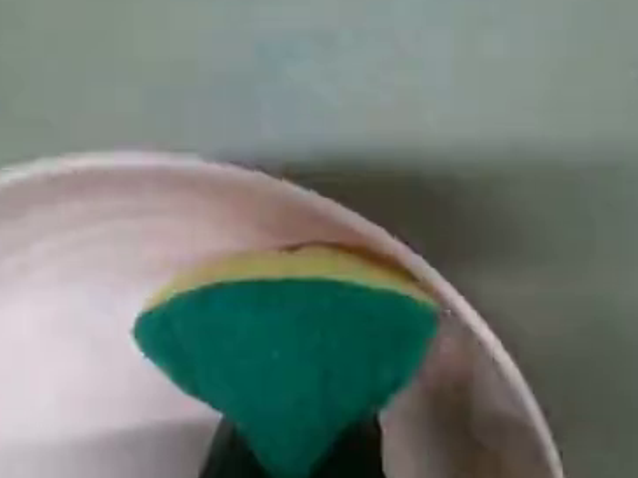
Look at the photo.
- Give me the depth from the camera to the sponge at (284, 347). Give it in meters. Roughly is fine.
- 0.13m
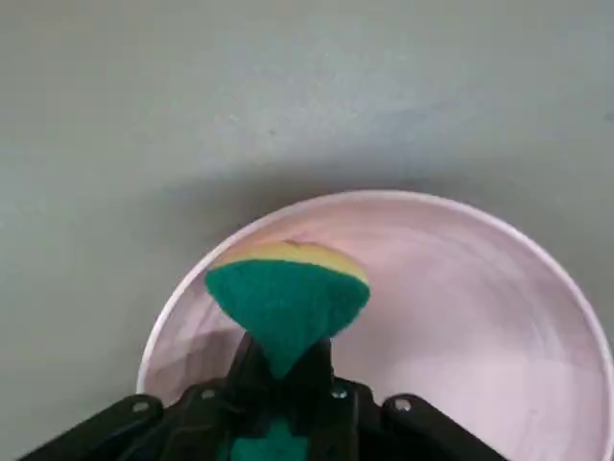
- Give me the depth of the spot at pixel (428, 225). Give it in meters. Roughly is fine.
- 0.15m
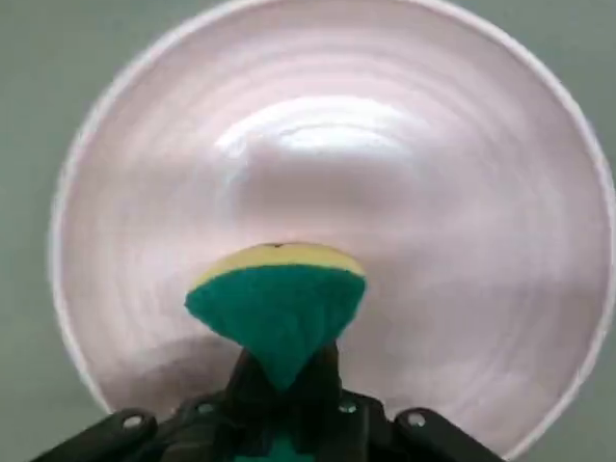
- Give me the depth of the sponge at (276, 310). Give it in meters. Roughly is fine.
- 0.13m
